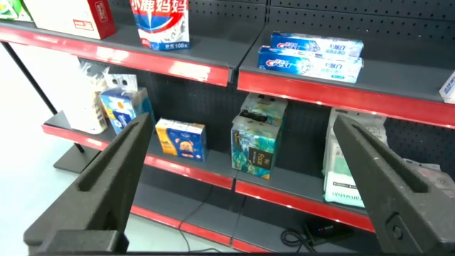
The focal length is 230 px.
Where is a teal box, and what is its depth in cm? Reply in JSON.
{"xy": [126, 104], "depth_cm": 75.4}
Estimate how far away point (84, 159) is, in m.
1.346
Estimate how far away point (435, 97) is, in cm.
41.7
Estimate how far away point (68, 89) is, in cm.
79.0
